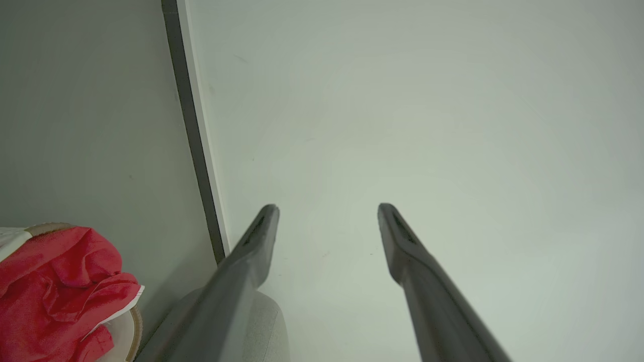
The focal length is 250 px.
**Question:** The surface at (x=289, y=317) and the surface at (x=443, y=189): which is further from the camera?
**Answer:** the surface at (x=289, y=317)

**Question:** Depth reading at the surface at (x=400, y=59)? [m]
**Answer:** 0.589 meters

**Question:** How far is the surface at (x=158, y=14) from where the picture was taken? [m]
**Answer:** 0.572 meters

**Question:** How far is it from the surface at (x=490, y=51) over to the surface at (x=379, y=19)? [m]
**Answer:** 0.274 meters

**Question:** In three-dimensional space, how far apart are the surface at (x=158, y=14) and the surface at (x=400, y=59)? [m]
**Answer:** 0.603 meters

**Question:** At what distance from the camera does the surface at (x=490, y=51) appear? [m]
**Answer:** 0.561 meters

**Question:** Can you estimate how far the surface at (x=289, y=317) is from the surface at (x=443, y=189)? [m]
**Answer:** 0.832 meters

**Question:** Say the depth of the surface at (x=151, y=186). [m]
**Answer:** 0.609 meters

